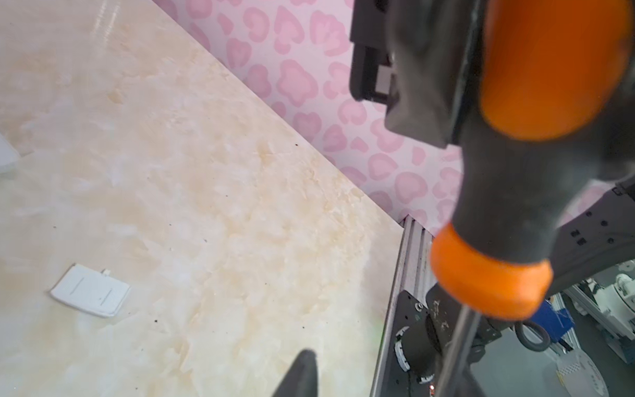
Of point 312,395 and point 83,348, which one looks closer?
point 312,395

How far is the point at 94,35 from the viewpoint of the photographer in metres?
0.534

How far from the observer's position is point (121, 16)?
0.596m

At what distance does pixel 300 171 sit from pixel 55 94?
32.5 cm

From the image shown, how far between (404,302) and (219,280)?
0.289 meters

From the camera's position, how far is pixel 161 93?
543 millimetres

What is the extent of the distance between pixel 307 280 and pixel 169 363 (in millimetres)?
184

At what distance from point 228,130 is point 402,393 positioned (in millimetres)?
431

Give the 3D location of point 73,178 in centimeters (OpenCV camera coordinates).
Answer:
(-23.8, -2.2, 39.6)

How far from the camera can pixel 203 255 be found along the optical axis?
16.66 inches

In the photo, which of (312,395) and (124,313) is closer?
(312,395)

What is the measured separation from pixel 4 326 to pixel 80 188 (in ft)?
0.437

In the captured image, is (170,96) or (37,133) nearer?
(37,133)

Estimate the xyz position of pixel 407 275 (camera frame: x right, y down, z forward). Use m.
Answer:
(0.163, 0.126, 0.616)

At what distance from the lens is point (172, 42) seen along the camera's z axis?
632mm

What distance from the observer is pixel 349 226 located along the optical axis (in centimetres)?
60.5

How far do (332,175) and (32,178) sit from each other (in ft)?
1.365

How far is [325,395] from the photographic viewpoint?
0.402 metres

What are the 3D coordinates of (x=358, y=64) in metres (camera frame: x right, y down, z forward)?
(0.015, -0.044, 0.120)

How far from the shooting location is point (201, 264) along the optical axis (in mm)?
417

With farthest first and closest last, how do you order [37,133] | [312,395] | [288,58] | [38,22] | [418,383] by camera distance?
[288,58] → [38,22] → [418,383] → [37,133] → [312,395]

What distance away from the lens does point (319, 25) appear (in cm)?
65.1

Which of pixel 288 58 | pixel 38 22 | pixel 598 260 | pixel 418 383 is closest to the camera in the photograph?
pixel 598 260
